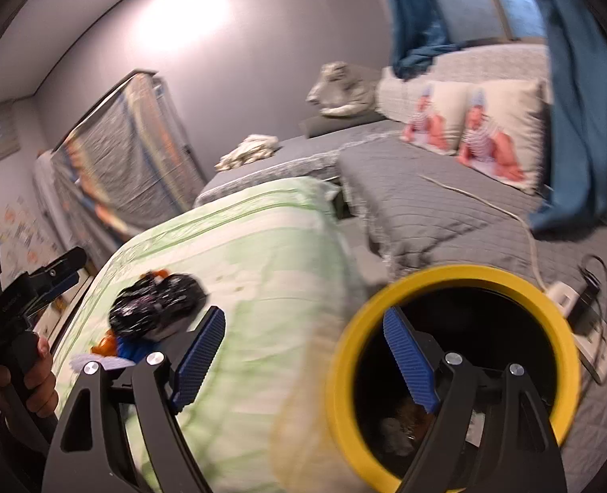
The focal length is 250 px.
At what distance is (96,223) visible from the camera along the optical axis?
1899mm

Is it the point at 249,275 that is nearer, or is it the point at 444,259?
the point at 249,275

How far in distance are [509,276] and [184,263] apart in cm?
55.2

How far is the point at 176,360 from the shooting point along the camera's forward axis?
7.5 centimetres

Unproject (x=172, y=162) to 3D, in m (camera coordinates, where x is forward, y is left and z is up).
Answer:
(1.736, 1.084, 0.690)

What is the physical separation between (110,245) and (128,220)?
46.1 cm

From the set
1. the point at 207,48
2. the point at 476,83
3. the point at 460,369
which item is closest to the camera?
the point at 460,369

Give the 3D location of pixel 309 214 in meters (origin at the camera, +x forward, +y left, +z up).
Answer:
(0.507, -0.013, 0.067)

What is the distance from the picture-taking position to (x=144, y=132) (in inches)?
60.85

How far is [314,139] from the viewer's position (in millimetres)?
1812

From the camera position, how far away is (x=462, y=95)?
0.735 metres

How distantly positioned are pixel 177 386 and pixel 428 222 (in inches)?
23.09

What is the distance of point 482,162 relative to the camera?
2.112 feet

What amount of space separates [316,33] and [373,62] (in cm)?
60.6

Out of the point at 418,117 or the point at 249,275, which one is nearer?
the point at 249,275

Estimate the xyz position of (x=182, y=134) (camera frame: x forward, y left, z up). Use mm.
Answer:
(2054, 1207, 1113)

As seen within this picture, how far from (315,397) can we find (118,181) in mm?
2410

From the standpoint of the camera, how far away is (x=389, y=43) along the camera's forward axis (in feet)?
5.422

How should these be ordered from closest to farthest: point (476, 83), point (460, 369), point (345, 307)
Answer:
point (460, 369) < point (345, 307) < point (476, 83)

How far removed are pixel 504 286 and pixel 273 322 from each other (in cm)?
27.9

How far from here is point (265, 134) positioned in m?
2.135

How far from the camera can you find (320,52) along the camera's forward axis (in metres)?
1.723
